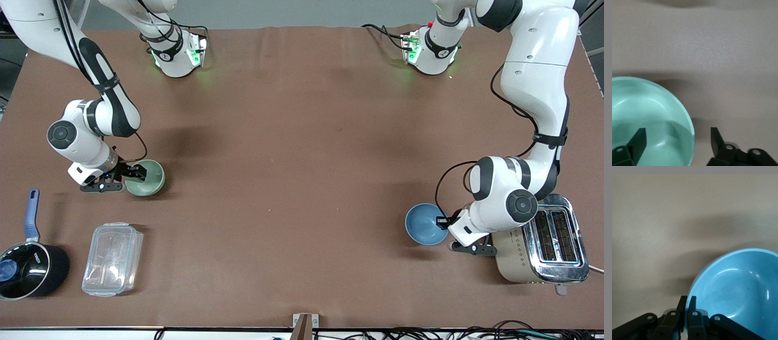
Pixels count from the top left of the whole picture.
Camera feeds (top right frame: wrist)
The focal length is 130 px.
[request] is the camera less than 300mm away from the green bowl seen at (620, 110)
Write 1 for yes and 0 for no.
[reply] 1
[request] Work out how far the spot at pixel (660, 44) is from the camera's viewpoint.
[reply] About 160mm.
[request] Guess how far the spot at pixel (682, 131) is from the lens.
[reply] About 161mm.
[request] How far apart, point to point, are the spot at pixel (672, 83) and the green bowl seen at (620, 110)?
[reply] About 74mm.
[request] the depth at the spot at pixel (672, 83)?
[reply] About 170mm.
